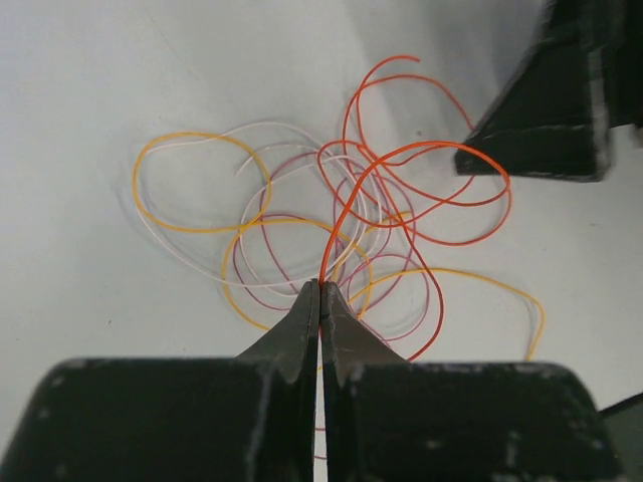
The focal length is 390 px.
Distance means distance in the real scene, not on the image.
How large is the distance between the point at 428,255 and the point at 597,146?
131 millimetres

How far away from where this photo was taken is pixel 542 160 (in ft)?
0.630

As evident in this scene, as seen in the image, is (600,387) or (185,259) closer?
(185,259)

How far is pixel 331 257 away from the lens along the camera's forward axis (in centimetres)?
27.8

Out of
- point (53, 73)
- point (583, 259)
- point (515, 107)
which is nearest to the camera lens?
point (515, 107)

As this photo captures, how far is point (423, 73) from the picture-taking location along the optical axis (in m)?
0.270

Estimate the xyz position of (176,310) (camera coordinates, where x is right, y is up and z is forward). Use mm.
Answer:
(-105, -47, 277)

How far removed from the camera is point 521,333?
0.289 m

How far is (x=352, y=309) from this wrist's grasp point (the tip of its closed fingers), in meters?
0.137

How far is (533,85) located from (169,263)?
243 millimetres

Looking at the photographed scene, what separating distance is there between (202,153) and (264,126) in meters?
0.047

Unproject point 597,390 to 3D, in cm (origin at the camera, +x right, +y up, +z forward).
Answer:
(20.7, -11.1, 29.5)

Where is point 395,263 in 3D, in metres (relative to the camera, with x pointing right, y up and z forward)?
(0.050, -0.014, 0.281)

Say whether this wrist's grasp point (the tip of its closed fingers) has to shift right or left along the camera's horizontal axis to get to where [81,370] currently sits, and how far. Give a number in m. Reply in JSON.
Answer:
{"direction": "left", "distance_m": 0.020}

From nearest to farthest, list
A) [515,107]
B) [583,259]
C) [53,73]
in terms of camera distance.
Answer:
[515,107] → [53,73] → [583,259]

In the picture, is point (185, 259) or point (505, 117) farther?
point (185, 259)

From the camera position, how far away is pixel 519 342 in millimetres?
290

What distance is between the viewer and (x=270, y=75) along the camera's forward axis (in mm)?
267

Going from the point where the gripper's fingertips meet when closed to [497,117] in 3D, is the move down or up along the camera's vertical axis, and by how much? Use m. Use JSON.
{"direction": "up", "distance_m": 0.083}

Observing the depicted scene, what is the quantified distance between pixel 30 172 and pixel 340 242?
8.57 inches

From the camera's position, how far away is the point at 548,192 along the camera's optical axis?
0.921ft

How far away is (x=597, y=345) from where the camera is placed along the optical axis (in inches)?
11.50

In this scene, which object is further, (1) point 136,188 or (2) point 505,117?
(1) point 136,188

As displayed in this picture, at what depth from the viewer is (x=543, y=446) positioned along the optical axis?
0.100 ft

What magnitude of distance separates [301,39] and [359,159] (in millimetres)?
90

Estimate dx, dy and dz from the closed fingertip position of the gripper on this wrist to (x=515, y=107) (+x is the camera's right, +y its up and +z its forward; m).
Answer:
(0.096, 0.085, 0.043)

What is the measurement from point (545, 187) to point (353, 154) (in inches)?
5.54
